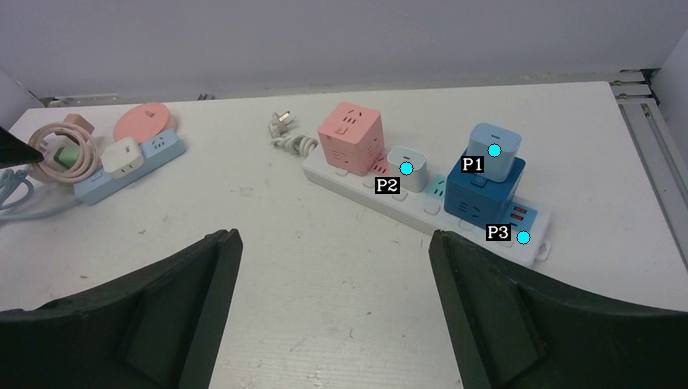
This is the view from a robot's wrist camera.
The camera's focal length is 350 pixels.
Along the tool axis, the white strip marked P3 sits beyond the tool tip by 11.7 cm.
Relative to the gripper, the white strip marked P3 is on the right.
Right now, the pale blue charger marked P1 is 23.0 cm from the gripper tips.
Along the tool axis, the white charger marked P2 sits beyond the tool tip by 19.3 cm.
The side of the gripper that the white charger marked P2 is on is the right.
